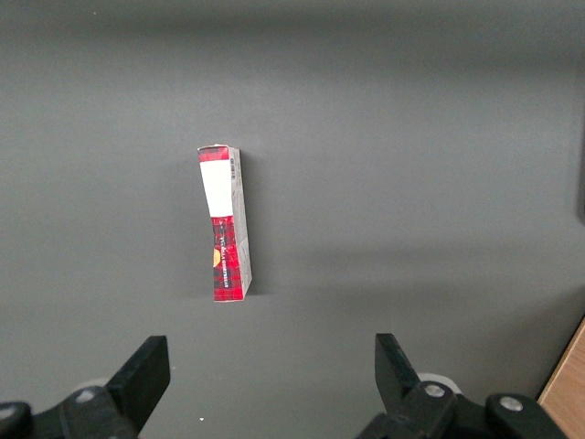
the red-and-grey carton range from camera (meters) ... 0.468
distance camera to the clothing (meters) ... Not in this picture.
